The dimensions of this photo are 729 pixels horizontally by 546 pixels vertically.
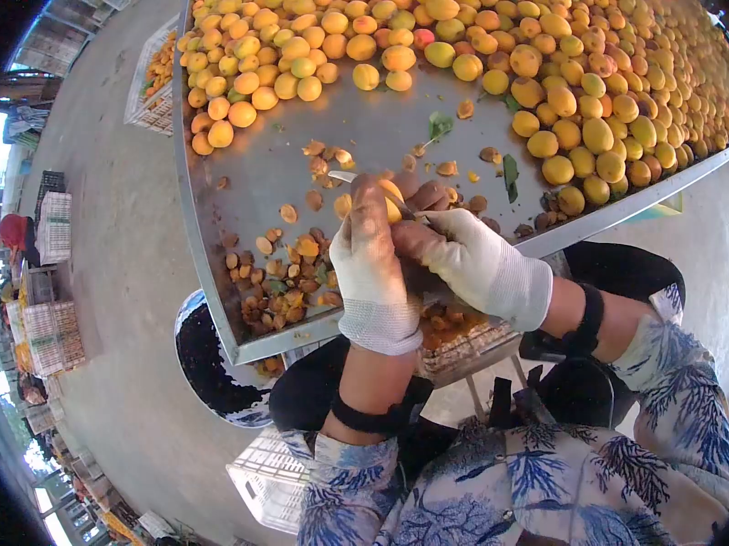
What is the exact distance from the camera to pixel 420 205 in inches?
9.42

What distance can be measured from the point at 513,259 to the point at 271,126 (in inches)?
15.61

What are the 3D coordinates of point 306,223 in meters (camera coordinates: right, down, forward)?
(-0.078, -0.066, 0.369)

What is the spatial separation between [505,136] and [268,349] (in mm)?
425

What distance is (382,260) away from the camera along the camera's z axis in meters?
0.196

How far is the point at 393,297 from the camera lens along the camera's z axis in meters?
0.201

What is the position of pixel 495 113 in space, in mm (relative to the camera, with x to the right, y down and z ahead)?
(181, -225, 314)

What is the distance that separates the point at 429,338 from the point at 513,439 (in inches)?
16.34

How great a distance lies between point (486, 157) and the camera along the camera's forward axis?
0.315m

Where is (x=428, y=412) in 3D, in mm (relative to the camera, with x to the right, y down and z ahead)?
(206, 467, 830)

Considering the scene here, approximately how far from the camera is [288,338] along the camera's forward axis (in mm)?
335

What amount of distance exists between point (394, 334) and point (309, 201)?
236 mm

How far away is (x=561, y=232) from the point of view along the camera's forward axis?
0.851 feet

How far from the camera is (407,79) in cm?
31.2

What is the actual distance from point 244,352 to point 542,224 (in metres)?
0.429

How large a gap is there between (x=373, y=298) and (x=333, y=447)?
0.160 metres

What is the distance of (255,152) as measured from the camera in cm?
38.8

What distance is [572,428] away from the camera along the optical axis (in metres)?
0.227
